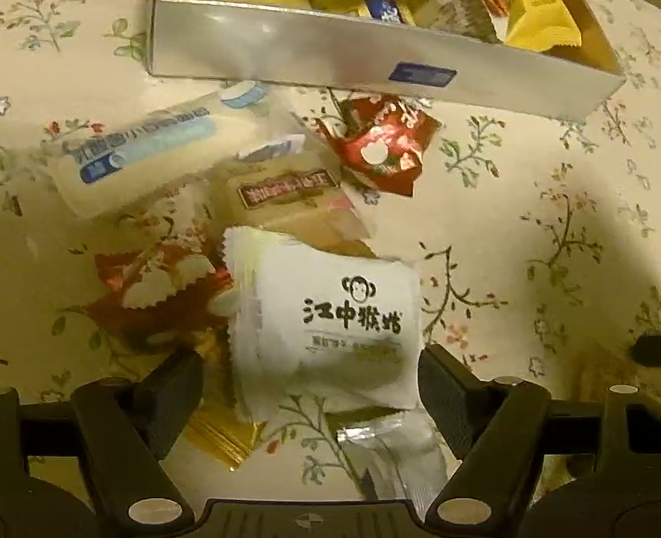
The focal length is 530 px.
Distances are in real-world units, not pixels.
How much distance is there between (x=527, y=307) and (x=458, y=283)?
0.118 ft

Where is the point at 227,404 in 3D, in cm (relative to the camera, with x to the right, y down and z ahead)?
(-3.3, 4.4, 16.6)

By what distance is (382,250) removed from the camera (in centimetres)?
21.8

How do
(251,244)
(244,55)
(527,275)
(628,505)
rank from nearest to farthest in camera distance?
(628,505) → (251,244) → (244,55) → (527,275)

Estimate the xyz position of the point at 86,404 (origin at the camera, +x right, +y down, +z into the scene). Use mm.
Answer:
(-45, 26, 89)

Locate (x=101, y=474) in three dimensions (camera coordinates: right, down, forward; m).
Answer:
(-0.033, 0.031, 0.068)

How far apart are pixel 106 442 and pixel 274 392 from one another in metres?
0.086

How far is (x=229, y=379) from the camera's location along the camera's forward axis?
16.3cm

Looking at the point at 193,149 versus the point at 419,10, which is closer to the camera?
the point at 193,149

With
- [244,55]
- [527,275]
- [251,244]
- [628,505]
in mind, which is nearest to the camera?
[628,505]

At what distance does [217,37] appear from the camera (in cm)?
19.3

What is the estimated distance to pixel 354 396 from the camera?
7.04 inches

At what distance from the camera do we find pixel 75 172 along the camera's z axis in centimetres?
16.3

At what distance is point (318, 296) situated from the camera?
0.543 feet

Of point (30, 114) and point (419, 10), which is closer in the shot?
point (30, 114)

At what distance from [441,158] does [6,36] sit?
0.702 feet

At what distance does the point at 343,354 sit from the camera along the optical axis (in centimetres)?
16.7

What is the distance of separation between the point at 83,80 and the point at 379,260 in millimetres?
146

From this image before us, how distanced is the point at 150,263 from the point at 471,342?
132 mm

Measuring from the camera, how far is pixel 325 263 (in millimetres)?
172

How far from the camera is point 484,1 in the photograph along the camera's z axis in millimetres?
210

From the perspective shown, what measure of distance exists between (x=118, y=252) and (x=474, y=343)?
0.145m

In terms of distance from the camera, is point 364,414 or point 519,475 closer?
point 519,475
